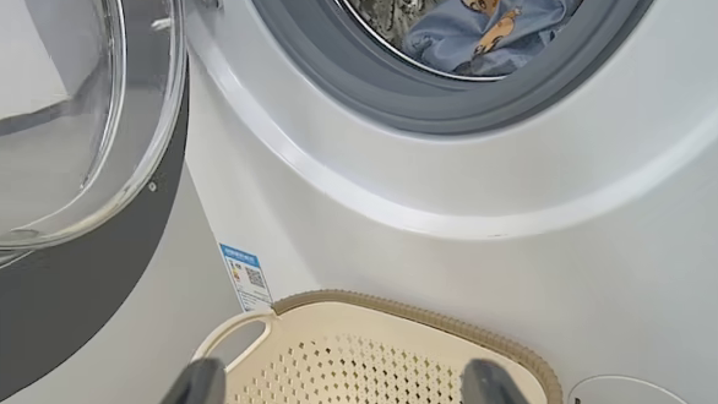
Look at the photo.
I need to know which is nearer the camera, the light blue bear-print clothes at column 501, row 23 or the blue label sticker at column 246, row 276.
Between the blue label sticker at column 246, row 276 and the light blue bear-print clothes at column 501, row 23, the nearer to the camera turns out to be the light blue bear-print clothes.
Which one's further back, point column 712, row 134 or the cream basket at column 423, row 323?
Comparing the cream basket at column 423, row 323 and point column 712, row 134, the more distant object is the cream basket at column 423, row 323.
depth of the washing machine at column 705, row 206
The washing machine at column 705, row 206 lies at roughly 33.2 centimetres from the camera.
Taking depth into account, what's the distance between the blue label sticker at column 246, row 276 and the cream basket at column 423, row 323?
In the real scene, the blue label sticker at column 246, row 276 and the cream basket at column 423, row 323 are separated by 24.4 centimetres, point to point.
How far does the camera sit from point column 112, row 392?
Relative to the camera, point column 112, row 392 sits at a depth of 66.8 centimetres.
